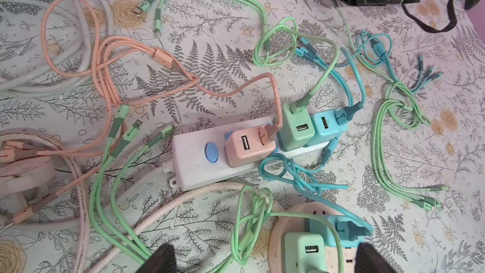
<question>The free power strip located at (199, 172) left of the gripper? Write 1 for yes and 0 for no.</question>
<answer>1</answer>
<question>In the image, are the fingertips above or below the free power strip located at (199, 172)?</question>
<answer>below</answer>
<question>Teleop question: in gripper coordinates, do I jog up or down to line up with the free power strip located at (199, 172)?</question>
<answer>down</answer>
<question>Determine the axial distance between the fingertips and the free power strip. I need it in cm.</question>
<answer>13.9</answer>
